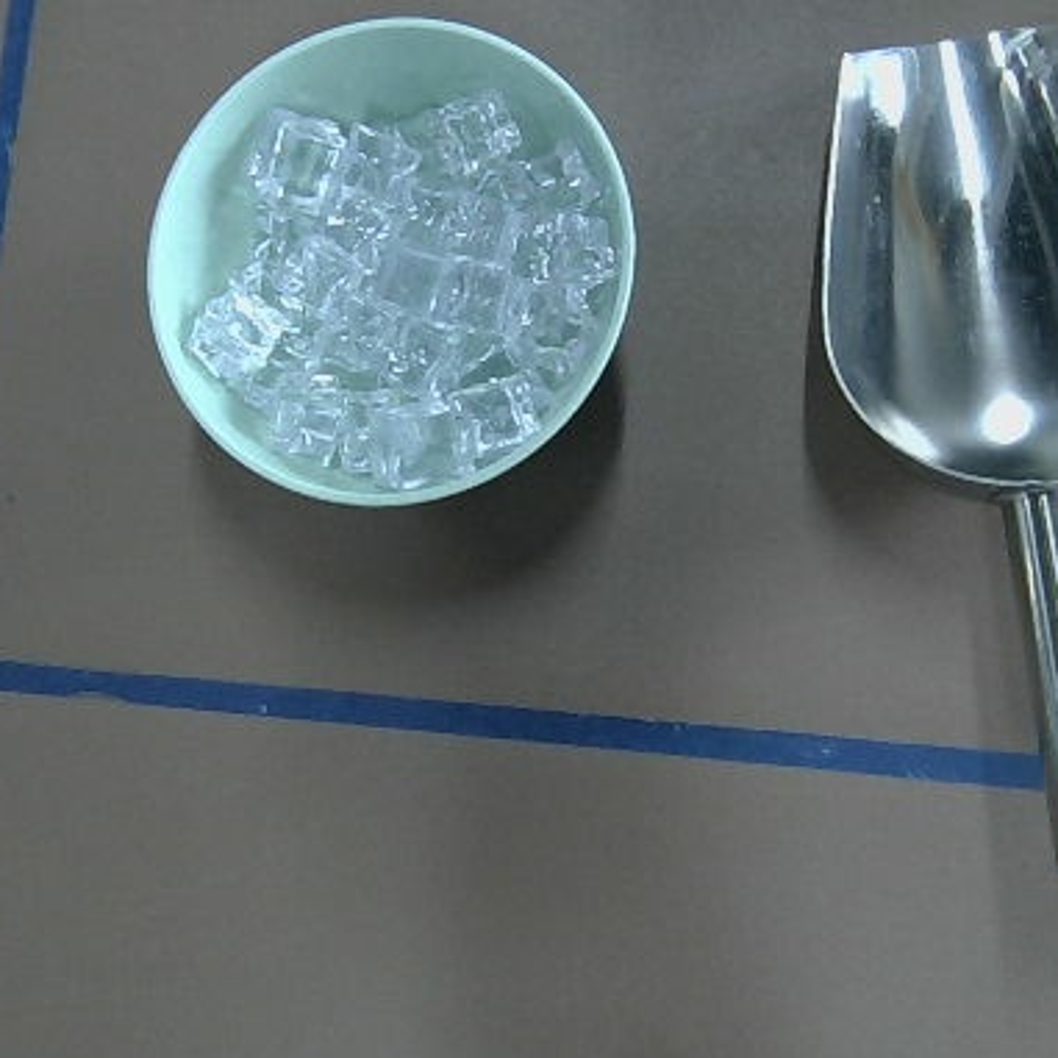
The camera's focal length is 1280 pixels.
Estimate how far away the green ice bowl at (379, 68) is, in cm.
35.5
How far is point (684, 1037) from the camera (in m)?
0.368
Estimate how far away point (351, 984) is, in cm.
38.4
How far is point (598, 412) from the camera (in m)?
0.391
